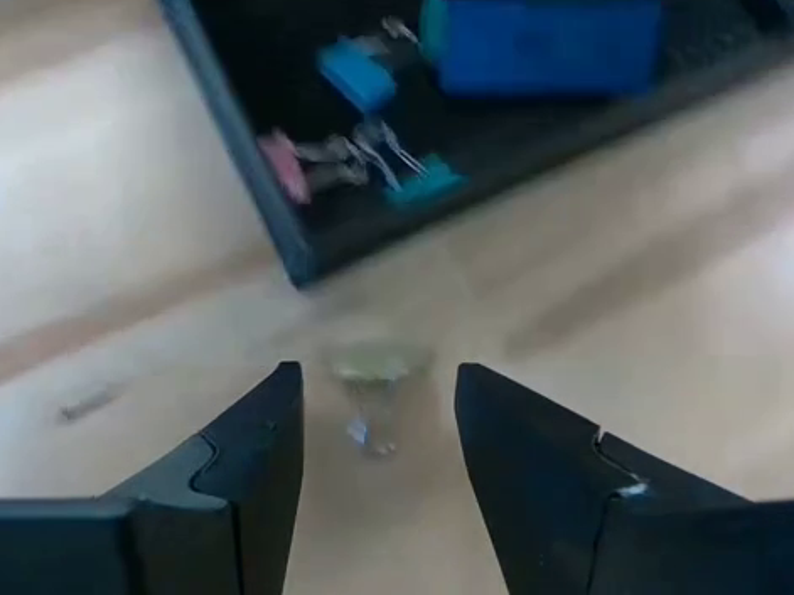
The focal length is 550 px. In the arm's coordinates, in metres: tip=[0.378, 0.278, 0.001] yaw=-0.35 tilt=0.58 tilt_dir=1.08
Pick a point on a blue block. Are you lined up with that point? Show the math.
Blue block: pixel (538, 37)
Where the gripper would land: (382, 394)
Gap right in the picture ≈ 0.036 m
Gap up in the picture ≈ 0.080 m
Picture right, in the arm's axes = (cos(yaw), sin(yaw)) = (cos(-0.35), sin(-0.35)) = (0.939, -0.343)
Picture up, in the arm's axes = (-sin(yaw), cos(yaw)) = (0.343, 0.939)
Move = gap right × picture right + gap up × picture up = 0.036 × (0.939, -0.343) + 0.080 × (0.343, 0.939) = (0.061, 0.063) m
Goal = tip + move = (0.378, 0.278) + (0.061, 0.063) = (0.439, 0.341) m
Distance to move = √(0.061² + 0.063²) = 0.088 m
Lined up (within 0.02 m)? 0.088 ≥ 0.02, so no
